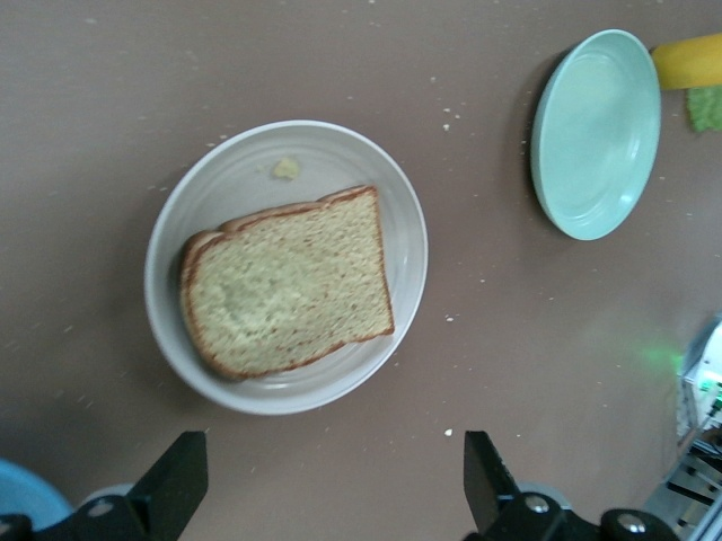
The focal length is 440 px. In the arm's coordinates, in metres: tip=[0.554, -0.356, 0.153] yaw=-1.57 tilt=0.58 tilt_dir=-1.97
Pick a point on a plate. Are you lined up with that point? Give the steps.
Plate: at (231, 183)
Going straight down, the gripper lands at: (237, 320)
Offset right in the image ≈ 0.009 m
Offset up in the image ≈ 0.084 m
Image right, in the arm's axes = (cos(yaw), sin(yaw)) = (cos(-1.57), sin(-1.57)) = (0.001, -1.000)
Image up, in the arm's axes = (-sin(yaw), cos(yaw)) = (1.000, 0.001)
Move = offset right × image right + offset up × image up = 0.009 × (0.001, -1.000) + 0.084 × (1.000, 0.001) = (0.084, -0.009) m
Target = tip + move = (0.554, -0.356) + (0.084, -0.009) = (0.638, -0.365) m
Length of the move = √(0.084² + (-0.009)²) = 0.084 m
Lined up (within 0.02 m)? 0.084 ≥ 0.02, so no
